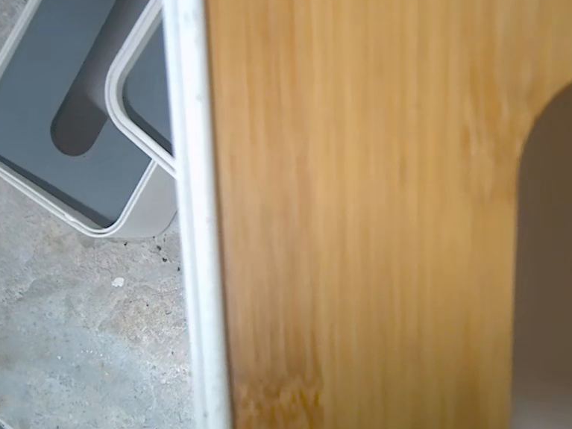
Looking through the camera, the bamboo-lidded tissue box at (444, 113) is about 7.2 cm away.
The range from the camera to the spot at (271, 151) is 7.7 cm.
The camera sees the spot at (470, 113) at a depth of 7.1 cm.
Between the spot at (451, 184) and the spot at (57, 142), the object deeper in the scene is the spot at (57, 142).
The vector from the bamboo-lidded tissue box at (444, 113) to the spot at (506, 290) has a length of 2.7 cm.
